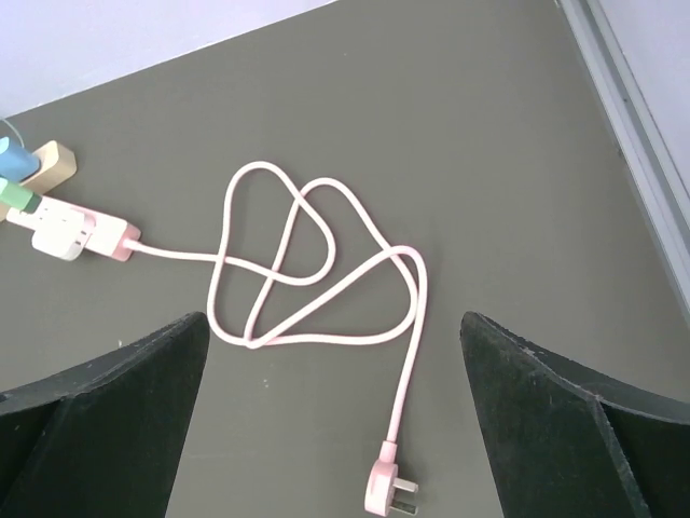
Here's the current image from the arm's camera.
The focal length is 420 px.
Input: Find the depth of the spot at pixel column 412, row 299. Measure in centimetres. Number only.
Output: 37.2
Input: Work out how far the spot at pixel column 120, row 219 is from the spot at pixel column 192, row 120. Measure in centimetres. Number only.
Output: 15.8
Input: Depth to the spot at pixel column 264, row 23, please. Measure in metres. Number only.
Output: 0.566
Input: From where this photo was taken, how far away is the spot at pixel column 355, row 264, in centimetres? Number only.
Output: 40.5
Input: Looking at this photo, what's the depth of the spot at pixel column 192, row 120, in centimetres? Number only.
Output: 53.9
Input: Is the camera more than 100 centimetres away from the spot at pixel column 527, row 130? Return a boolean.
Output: False
